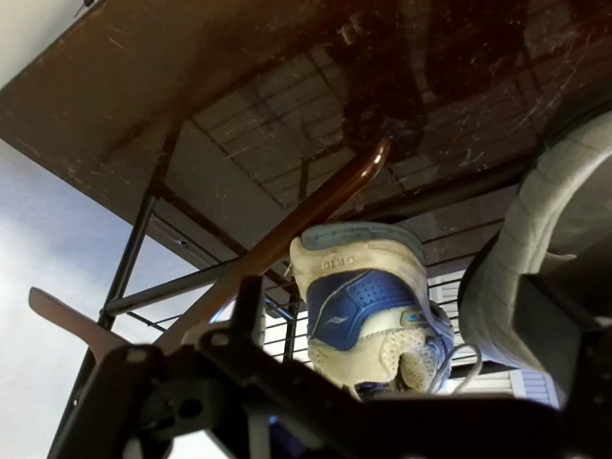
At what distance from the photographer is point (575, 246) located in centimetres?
27.4

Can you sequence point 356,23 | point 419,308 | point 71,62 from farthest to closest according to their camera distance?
point 71,62 > point 356,23 > point 419,308

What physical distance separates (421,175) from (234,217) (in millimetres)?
226

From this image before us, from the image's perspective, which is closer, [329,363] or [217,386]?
[217,386]

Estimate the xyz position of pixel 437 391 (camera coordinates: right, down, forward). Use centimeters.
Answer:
(9.2, 11.4, 32.7)

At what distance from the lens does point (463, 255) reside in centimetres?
34.2

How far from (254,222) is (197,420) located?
46.6cm

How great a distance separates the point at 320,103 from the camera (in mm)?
423

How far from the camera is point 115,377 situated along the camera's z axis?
99 millimetres

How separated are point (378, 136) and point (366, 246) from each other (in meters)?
0.19

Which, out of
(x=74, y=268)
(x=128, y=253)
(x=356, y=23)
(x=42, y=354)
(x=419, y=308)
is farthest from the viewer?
(x=74, y=268)

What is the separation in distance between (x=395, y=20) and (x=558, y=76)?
147 mm

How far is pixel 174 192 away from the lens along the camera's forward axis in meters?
0.54

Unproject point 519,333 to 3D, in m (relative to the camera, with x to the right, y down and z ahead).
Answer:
(0.072, 0.035, 0.157)

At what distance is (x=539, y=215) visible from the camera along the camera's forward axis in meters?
0.23

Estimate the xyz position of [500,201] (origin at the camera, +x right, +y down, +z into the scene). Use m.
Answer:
(0.121, -0.018, 0.291)

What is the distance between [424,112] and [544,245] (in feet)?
0.71

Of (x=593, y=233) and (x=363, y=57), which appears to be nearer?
(x=593, y=233)

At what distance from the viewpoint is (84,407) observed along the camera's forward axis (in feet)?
0.30

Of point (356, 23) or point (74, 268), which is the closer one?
point (356, 23)

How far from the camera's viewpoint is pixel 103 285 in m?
0.81

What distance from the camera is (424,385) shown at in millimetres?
309

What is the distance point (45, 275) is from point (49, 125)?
0.36 meters
